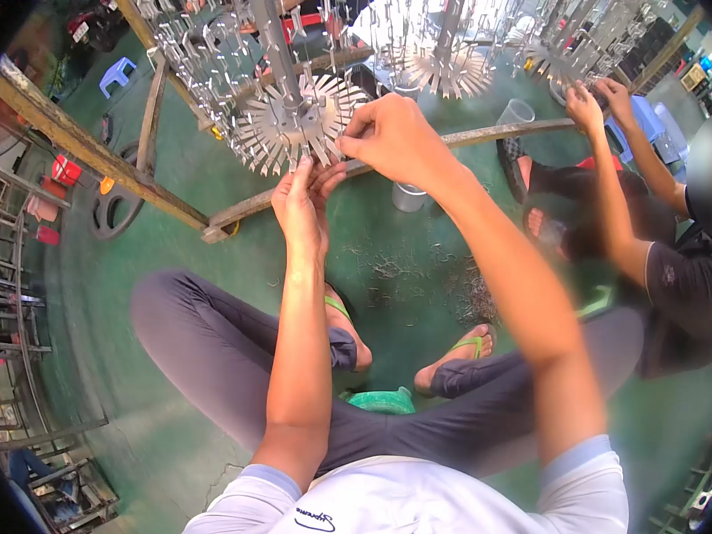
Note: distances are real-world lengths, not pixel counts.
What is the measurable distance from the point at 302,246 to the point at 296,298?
0.212 feet

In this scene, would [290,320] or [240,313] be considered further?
[240,313]

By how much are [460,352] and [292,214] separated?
1.789 feet

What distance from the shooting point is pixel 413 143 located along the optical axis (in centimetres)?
22.7

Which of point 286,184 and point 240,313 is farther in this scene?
point 240,313

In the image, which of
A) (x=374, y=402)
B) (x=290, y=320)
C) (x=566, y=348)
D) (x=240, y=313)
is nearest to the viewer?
(x=566, y=348)

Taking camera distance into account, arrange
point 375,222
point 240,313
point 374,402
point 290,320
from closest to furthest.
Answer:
point 290,320, point 240,313, point 374,402, point 375,222

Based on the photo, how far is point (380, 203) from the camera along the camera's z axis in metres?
0.788

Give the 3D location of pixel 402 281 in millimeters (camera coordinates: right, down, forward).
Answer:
(127, 38, 739)

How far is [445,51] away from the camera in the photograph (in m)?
0.359

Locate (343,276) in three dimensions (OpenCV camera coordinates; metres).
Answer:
(-0.035, 0.025, 0.741)

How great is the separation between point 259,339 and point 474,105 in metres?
1.050

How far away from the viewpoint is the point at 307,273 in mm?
337

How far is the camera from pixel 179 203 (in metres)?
0.490

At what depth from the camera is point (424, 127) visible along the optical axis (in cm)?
22.8

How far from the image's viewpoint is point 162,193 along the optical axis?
1.421ft

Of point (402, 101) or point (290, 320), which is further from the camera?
point (290, 320)

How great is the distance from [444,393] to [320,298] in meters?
0.400

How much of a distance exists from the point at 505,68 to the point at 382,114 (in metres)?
1.215

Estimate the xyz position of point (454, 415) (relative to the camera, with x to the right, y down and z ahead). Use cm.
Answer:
(14.7, 22.6, 35.2)

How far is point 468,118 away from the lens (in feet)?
2.698

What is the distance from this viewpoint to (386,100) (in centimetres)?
22.7

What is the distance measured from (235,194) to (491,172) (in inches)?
34.49
